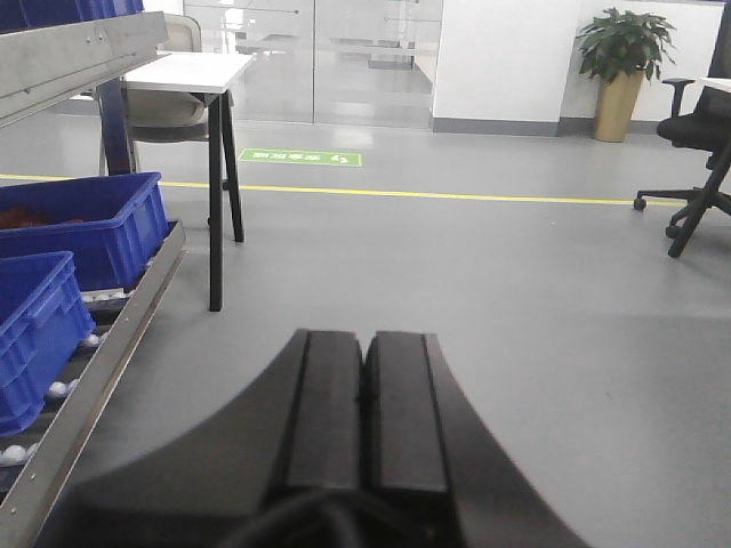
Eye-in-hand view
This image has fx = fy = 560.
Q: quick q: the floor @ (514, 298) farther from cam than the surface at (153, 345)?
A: Yes.
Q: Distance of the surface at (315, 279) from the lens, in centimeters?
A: 217.1 centimeters.
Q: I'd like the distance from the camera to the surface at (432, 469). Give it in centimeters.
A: 7.9 centimeters.
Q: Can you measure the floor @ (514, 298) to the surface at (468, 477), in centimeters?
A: 210.0 centimeters.
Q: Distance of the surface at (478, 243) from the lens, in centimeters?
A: 254.1 centimeters.
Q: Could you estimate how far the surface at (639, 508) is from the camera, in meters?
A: 1.255 meters.
